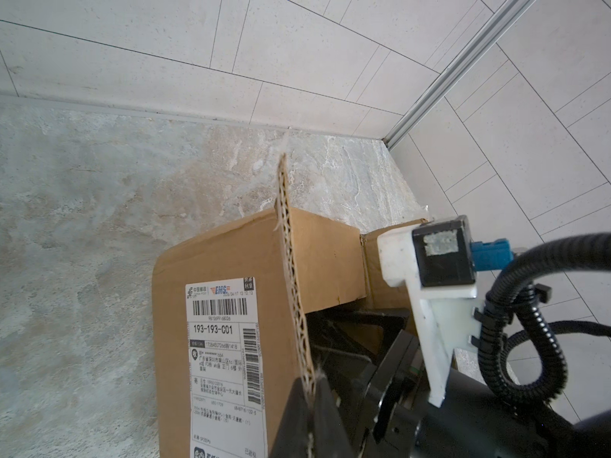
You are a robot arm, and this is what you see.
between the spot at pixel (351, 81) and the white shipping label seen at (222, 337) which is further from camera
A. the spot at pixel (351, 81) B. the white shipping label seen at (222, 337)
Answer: A. the spot at pixel (351, 81)
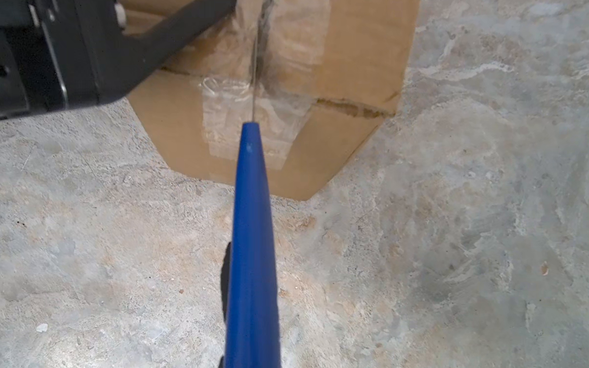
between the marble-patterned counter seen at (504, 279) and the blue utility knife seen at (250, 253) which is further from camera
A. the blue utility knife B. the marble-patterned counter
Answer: B. the marble-patterned counter
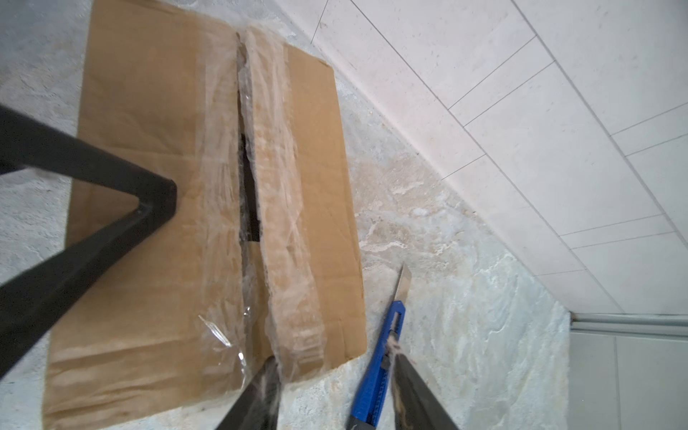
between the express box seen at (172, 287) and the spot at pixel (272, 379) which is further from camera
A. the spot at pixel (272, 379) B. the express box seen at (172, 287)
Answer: B. the express box seen at (172, 287)
